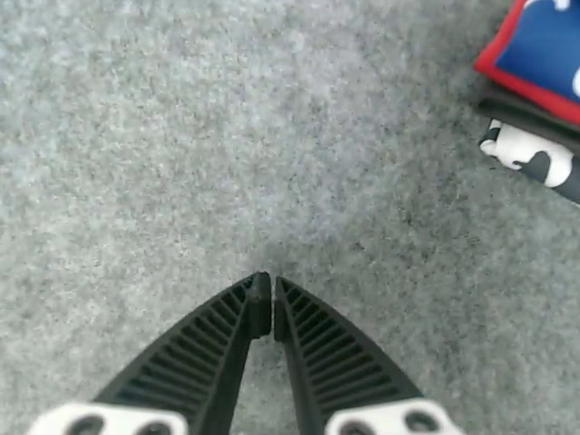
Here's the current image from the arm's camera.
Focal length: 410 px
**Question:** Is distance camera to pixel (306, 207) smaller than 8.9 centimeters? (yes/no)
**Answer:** no

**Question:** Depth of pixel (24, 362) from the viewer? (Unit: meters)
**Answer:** That's 0.13 meters.

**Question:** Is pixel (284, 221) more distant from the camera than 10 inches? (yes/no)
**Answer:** no

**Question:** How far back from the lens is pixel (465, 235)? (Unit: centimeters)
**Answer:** 13 centimeters or so.

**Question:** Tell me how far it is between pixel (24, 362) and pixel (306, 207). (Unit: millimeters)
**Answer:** About 105 millimeters, straight-line.

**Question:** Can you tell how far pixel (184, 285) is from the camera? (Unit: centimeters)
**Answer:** About 13 centimeters from the camera.

